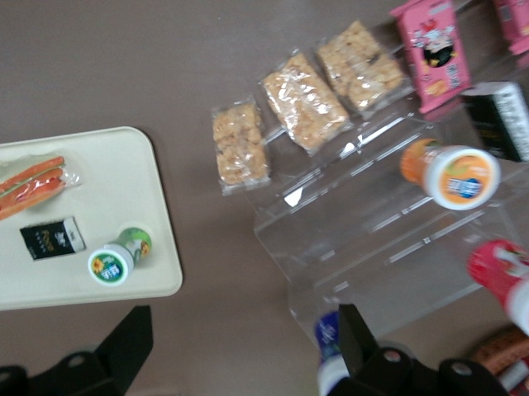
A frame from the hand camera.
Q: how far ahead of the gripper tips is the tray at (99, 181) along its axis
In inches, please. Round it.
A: about 13 in
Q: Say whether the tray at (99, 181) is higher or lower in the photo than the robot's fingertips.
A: higher
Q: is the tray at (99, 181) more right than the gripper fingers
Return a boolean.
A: false
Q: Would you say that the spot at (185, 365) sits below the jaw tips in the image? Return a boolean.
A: true
